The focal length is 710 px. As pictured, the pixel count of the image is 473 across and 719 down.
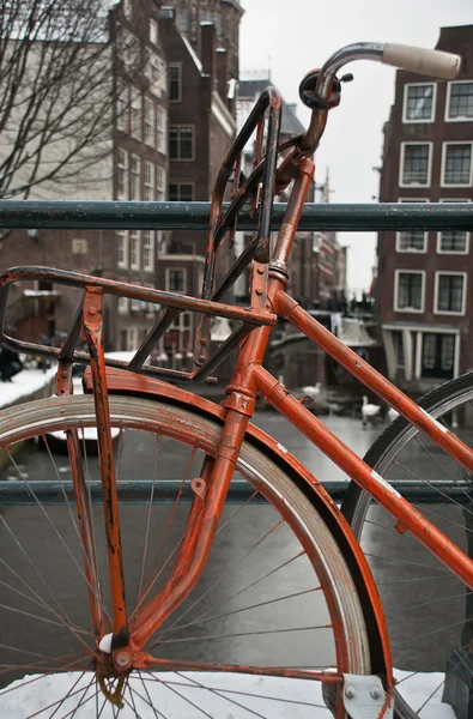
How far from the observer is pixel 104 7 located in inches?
424

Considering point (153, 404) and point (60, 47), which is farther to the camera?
point (60, 47)

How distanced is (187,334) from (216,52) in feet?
41.1

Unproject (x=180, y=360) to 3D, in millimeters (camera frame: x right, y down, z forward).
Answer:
(-2210, 24, 27891)

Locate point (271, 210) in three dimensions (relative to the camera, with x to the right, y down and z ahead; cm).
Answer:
(5, -21, 102)

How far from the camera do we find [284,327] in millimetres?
41125

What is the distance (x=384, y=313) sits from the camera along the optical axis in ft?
90.4

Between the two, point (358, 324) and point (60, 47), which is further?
point (358, 324)

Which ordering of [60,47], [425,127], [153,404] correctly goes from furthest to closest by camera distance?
[425,127]
[60,47]
[153,404]

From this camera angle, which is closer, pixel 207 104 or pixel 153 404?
pixel 153 404

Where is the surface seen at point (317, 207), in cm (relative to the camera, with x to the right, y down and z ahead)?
(16, -30, 139)

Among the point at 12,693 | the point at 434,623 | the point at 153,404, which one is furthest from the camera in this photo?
the point at 434,623

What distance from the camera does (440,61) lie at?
0.99 m

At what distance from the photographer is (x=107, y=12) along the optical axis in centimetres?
1098

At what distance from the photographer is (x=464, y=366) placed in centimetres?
2784

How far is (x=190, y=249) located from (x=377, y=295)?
9.06 metres

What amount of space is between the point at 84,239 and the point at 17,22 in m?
12.1

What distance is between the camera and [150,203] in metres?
1.41

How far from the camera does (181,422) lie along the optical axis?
3.32ft

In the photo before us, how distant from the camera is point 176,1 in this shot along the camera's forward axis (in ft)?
142

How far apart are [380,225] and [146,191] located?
24.5 m

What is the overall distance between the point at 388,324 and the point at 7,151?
15904mm

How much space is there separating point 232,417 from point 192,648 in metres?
11.6
